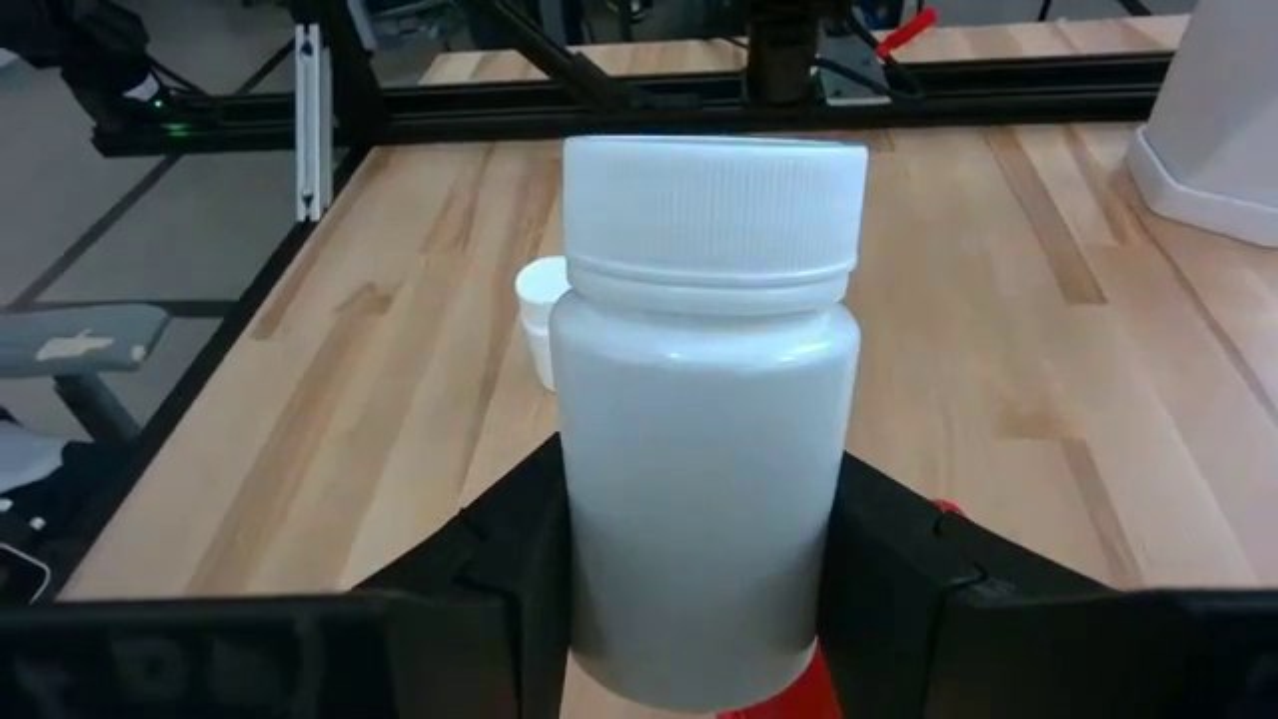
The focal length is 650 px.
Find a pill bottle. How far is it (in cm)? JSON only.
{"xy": [711, 400], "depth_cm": 6.5}
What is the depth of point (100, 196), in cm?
220.5
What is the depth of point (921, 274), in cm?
40.3
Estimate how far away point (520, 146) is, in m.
0.56
